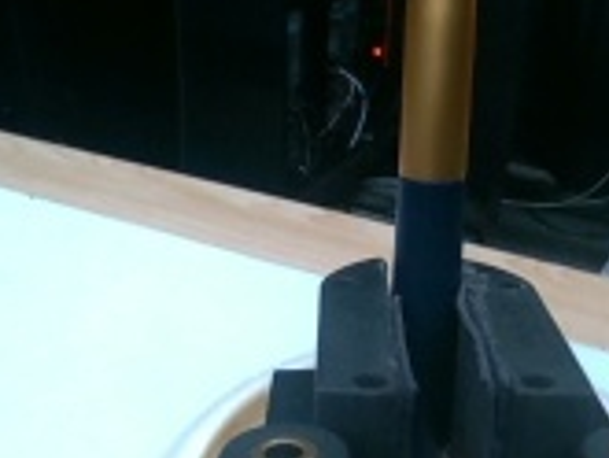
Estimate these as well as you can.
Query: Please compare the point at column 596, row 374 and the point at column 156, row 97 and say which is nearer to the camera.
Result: point at column 596, row 374
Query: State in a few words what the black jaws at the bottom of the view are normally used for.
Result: Gripping and holding objects.
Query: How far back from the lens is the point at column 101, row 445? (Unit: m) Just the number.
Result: 0.282
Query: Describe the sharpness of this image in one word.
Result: Blurry
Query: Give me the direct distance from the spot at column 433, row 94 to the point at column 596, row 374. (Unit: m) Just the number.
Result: 0.253
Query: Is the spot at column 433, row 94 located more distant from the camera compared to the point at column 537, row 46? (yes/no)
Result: No.
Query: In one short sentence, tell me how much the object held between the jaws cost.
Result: I can't tell its price from the photo.
